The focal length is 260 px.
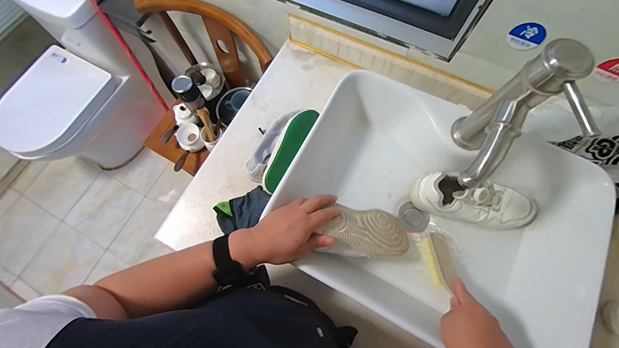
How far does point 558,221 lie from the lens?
0.443m

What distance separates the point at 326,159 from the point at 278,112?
180mm

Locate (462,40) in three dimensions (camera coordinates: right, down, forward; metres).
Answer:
(0.283, -0.246, 0.482)

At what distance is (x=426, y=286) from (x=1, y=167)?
7.386ft

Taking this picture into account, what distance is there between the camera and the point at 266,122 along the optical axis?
0.602 meters

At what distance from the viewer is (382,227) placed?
44.3 cm

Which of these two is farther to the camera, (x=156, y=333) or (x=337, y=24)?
(x=337, y=24)

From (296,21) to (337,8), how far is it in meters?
0.099

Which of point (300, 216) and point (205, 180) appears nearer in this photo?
point (300, 216)

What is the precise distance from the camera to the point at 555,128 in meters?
0.442

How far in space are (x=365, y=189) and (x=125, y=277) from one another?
1.337ft

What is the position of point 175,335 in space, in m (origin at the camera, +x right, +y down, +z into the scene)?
(-0.096, 0.115, 0.186)

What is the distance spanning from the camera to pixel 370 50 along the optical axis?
590 millimetres

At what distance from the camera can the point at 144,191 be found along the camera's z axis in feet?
4.817

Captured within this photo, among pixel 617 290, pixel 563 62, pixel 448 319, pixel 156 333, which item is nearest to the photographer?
pixel 156 333

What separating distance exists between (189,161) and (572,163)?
3.246 ft

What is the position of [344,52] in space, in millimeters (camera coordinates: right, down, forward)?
(83, -291, 626)

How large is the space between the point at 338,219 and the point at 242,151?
0.284 metres

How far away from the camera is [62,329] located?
0.169m

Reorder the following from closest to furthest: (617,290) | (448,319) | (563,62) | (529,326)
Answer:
(563,62) → (448,319) → (529,326) → (617,290)

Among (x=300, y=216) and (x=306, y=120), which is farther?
(x=306, y=120)

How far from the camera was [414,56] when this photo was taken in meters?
0.559

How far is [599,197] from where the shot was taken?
41.3 cm
